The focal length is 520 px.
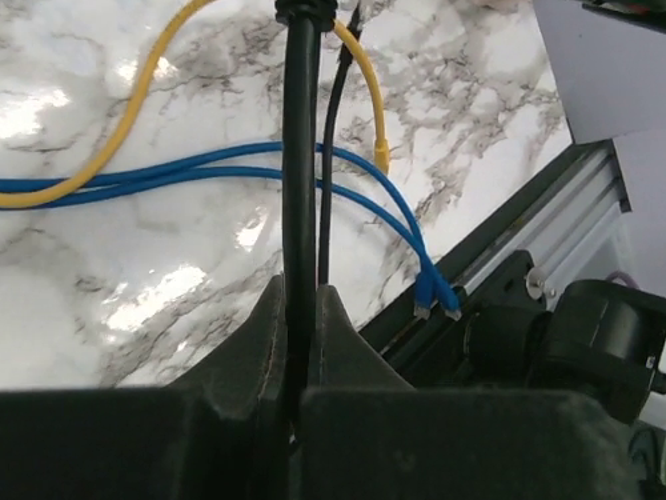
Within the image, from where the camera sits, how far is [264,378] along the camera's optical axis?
0.082 m

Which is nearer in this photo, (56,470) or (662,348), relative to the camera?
(56,470)

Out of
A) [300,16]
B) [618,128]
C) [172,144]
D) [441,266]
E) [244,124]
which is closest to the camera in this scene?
[300,16]

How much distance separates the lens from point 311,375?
0.276ft

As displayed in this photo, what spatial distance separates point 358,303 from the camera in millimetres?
370

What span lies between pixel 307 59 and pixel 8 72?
0.212m

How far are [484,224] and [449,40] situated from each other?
0.159m

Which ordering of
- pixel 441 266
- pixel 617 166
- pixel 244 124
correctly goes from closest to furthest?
pixel 244 124 → pixel 441 266 → pixel 617 166

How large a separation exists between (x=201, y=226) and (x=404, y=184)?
0.549 ft

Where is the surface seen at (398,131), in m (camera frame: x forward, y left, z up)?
(0.392, -0.050, 0.090)

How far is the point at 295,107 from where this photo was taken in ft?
0.307

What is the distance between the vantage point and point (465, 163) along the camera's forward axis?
17.35 inches

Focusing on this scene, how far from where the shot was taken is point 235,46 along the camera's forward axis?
0.308 meters

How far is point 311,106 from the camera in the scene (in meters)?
0.095

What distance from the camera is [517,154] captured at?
1.599ft

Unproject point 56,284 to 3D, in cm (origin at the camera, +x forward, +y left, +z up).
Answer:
(25.2, 13.4, -1.7)

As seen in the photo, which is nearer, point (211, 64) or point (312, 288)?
point (312, 288)

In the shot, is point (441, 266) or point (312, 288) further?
point (441, 266)

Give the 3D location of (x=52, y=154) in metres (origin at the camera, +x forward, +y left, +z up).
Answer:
(0.250, 0.136, 0.047)

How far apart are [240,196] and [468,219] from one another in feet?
0.710

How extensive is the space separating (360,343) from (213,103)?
0.781 feet

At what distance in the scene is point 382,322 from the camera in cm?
38.6

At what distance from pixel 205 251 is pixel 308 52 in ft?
0.725
